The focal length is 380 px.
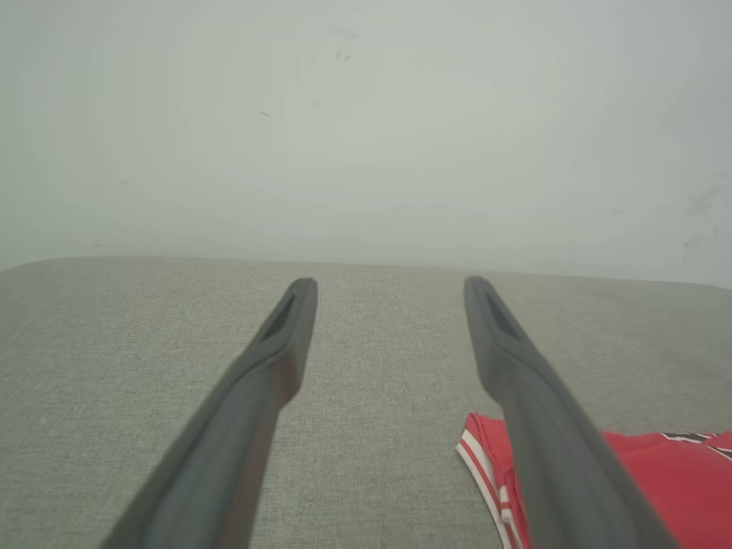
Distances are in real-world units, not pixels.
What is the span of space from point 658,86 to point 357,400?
27.64 inches

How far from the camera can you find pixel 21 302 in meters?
0.373

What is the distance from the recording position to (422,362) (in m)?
0.316

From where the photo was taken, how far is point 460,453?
240 millimetres

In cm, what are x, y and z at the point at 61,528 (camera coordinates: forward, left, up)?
(19.7, 15.3, -12.8)

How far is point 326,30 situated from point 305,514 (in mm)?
554

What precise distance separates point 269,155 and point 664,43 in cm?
65.9

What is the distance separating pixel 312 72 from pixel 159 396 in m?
0.458

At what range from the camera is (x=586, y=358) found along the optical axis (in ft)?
1.095

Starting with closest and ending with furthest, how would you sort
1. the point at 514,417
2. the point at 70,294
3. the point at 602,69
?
1. the point at 514,417
2. the point at 70,294
3. the point at 602,69

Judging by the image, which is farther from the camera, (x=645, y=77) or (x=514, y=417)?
(x=645, y=77)

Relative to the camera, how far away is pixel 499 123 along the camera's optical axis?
0.575 m

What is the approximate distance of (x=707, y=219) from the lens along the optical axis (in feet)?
2.225

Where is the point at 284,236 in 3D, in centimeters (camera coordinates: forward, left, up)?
(64.3, 13.4, 6.5)

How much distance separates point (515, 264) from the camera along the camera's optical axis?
69.8cm

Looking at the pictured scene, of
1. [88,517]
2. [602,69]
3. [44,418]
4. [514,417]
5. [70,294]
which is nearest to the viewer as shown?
[514,417]

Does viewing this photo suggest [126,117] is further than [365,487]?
Yes

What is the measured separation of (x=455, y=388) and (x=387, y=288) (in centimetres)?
16.5

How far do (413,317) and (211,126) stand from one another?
418mm

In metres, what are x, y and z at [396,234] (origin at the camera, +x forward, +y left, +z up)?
(0.653, -0.056, 0.071)

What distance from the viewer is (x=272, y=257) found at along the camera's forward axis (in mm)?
659

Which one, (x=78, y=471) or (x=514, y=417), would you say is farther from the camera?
(x=78, y=471)

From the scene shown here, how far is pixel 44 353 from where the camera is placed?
12.05 inches
